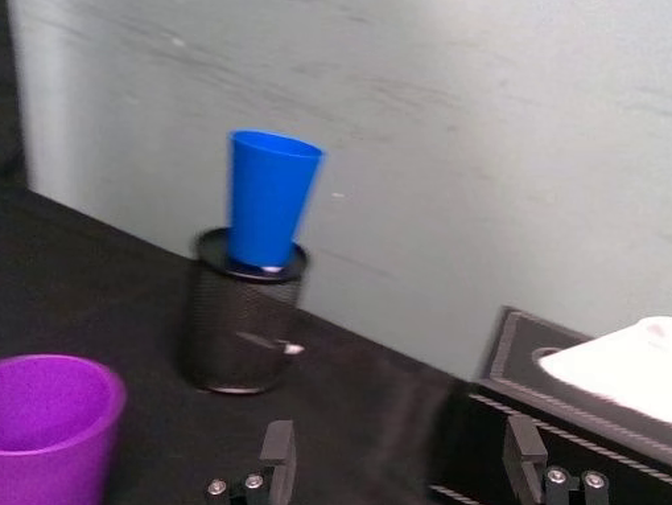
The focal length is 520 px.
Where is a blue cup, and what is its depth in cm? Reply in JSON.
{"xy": [273, 167], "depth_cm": 32.2}
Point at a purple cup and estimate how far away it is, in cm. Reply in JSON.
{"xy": [27, 419], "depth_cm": 24.3}
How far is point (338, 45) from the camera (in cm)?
70.2
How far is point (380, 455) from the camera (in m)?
0.353
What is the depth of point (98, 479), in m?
0.231
